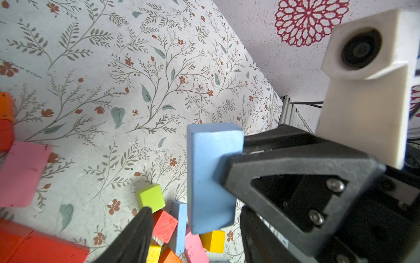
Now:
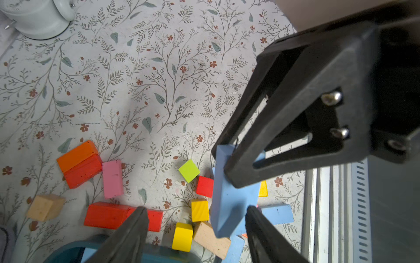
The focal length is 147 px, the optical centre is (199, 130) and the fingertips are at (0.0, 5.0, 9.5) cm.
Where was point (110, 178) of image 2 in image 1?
[17, 170]
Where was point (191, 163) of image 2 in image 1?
[157, 188]
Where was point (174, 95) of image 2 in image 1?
[164, 100]
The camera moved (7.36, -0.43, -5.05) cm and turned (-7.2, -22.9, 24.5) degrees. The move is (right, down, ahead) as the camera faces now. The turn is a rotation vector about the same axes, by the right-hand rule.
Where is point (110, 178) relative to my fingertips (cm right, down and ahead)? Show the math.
Match in image 1: (17, 170)
Lens distortion: small
Corrected for the turn = (17, 170) rotated by (7.2, 22.9, -24.5) degrees = (141, 183)
Parallax in x = 141 - 110 = 31 px
Pixels from centre = 141 - 199 = -58 px
Depth = (focal length × move right - pixels from centre × move ahead) / parallax = (147 × 7.36 - (-58) × (-5.05)) / 31 = (1081.92 - 292.9) / 31 = 789.02 / 31 = 25.5 cm
Right of the camera ≈ -15.5 cm
Down from the camera ≈ 7.7 cm
Offset = (right, down, depth) - fingertips = (-15.5, 7.7, 25.5) - (0.0, 5.0, 9.5) = (-15.5, 2.7, 16.0) cm
Between the fingers? no
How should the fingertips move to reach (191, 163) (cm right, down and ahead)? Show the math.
Match in image 1: (157, 188)
Lens distortion: small
Corrected for the turn = (157, 188) rotated by (7.2, 22.9, -24.5) degrees = (238, 167)
Parallax in x = 238 - 191 = 47 px
Pixels from centre = 238 - 199 = 39 px
Depth = (focal length × move right - pixels from centre × move ahead) / parallax = (147 × 7.36 - 39 × (-5.05)) / 47 = (1081.92 - (-196.95)) / 47 = 1278.87 / 47 = 27.2 cm
Right of the camera ≈ -1.6 cm
Down from the camera ≈ 5.7 cm
Offset = (right, down, depth) - fingertips = (-1.6, 5.7, 27.2) - (0.0, 5.0, 9.5) = (-1.6, 0.7, 17.7) cm
Between the fingers? no
